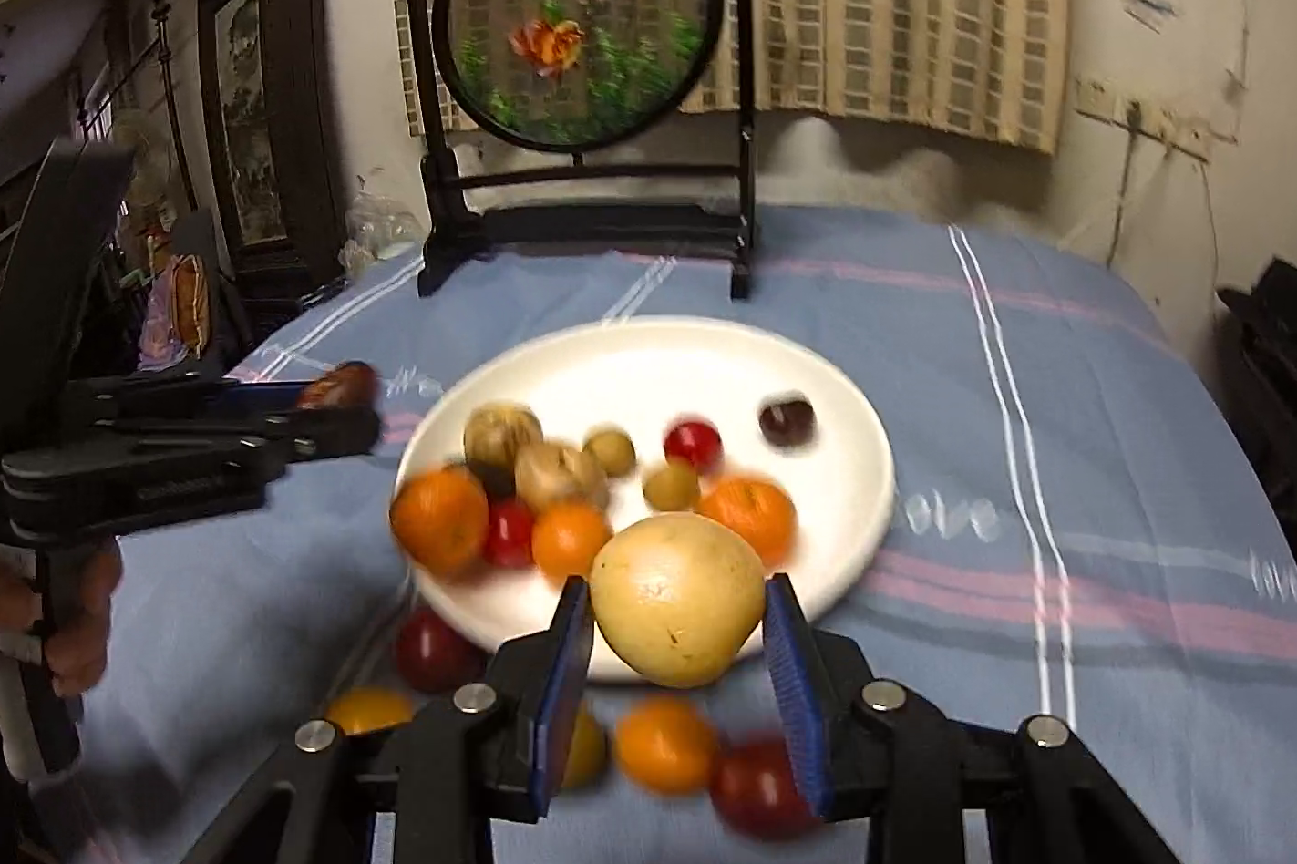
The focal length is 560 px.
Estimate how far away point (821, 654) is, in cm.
8.8
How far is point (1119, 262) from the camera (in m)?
0.854
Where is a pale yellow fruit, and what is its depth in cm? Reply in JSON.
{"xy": [678, 598], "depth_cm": 10.4}
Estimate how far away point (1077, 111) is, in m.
0.736
